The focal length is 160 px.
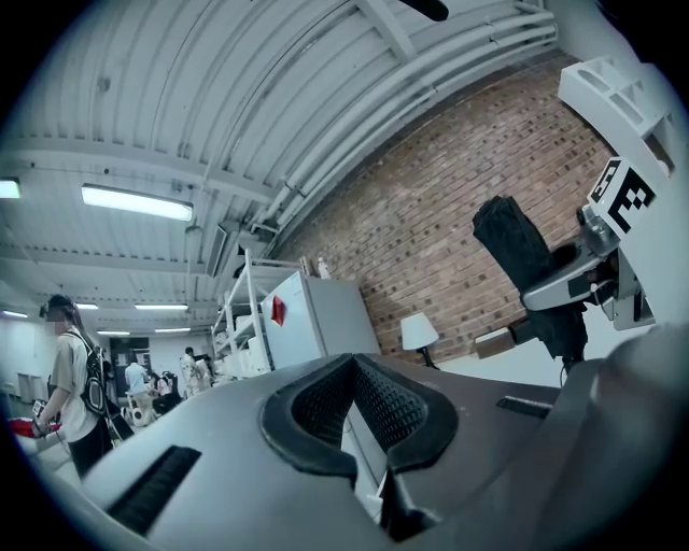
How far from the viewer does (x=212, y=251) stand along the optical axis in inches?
71.82

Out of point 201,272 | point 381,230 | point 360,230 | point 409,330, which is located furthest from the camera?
point 201,272

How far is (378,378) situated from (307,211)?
193.4 cm

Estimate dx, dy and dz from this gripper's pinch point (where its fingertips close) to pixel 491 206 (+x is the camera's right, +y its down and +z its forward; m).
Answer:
(0.167, -0.139, 0.042)

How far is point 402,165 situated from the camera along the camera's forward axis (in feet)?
3.578

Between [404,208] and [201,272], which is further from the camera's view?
[201,272]

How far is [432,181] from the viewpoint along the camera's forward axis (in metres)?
0.954

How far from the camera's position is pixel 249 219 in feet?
6.094

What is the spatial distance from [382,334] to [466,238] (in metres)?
0.853

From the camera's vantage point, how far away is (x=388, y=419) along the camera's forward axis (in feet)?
0.225

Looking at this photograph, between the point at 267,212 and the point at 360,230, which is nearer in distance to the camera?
the point at 360,230

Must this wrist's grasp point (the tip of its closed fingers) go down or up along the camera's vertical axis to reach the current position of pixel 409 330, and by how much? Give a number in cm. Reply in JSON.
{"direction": "down", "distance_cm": 25.2}

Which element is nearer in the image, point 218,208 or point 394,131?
point 394,131

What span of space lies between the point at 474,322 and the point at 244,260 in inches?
105.38

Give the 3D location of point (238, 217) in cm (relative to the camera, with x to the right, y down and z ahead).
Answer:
(-143.0, -75.0, 180.9)

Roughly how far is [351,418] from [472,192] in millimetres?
1431

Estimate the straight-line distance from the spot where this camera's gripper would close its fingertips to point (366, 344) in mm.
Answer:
969

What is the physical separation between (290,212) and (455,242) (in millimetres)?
1514

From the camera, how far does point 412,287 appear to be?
1.030m

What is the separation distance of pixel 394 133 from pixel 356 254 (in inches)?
44.71

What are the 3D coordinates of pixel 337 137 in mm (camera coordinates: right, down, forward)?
(-89, -1097, 1055)

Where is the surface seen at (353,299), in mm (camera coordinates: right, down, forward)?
(34, 167, 1105)

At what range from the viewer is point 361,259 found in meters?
1.292

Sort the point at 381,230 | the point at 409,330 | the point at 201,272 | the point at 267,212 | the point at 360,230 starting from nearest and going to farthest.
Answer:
1. the point at 409,330
2. the point at 381,230
3. the point at 360,230
4. the point at 267,212
5. the point at 201,272

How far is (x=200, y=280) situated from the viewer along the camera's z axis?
255.7 cm

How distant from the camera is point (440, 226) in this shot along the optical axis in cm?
92.8

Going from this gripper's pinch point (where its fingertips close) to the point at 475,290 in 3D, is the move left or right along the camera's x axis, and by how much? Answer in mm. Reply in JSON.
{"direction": "right", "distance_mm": 717}
